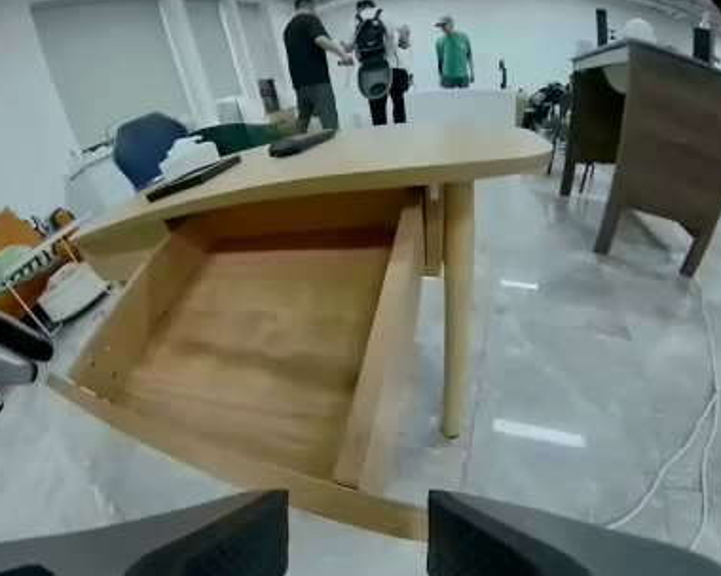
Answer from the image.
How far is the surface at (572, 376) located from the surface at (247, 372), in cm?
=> Looks like 65 cm.
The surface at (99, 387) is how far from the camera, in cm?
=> It's 24 cm away.
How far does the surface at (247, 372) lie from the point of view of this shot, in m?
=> 0.25 m from the camera.
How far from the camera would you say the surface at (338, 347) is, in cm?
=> That's 25 cm.
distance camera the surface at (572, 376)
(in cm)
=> The depth is 53 cm.
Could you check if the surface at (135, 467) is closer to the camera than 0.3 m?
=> No.
